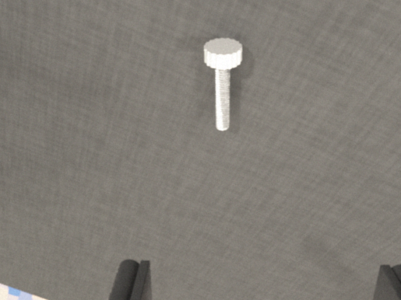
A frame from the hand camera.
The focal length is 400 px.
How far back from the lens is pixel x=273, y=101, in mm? 172 millimetres
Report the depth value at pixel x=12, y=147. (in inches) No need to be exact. 9 inches
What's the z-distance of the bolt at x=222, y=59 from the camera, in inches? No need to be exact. 6 inches
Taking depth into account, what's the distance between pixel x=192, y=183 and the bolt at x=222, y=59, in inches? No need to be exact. 3 inches
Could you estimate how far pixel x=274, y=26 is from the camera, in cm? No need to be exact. 15 centimetres
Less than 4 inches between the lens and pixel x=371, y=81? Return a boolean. false
